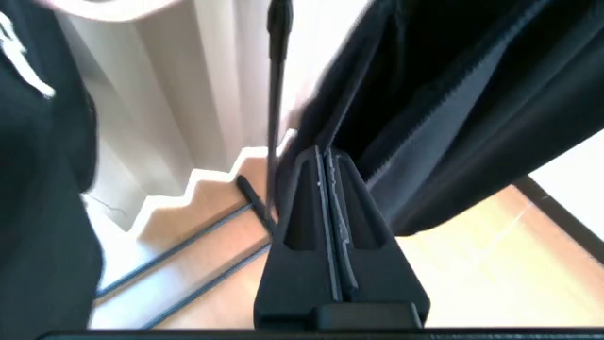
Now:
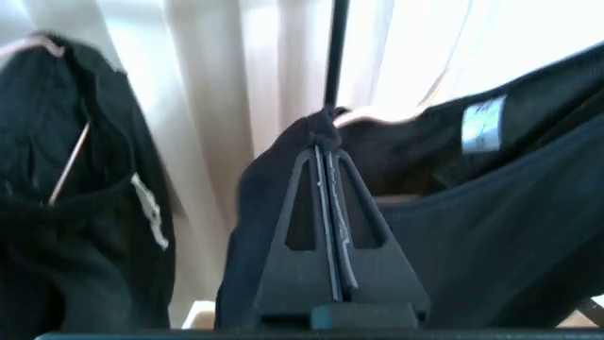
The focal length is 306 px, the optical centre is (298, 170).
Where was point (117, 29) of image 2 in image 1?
out of view
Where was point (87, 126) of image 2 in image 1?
out of view
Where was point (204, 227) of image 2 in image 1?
[142, 105]
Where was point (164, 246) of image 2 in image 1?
[47, 93]
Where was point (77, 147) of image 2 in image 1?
out of view
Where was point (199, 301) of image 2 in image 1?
[153, 196]
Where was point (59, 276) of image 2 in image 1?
out of view
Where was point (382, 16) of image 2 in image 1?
out of view
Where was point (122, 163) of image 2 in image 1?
out of view
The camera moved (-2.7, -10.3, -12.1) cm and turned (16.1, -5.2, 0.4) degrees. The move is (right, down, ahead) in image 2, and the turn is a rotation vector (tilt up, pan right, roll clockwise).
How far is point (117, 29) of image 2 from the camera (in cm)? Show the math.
Same point in image 1: out of view, so can't triangulate
Depth by eye: about 43.5 cm
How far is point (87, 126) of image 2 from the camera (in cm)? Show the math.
Same point in image 1: out of view, so can't triangulate
Depth by eye: about 36.2 cm
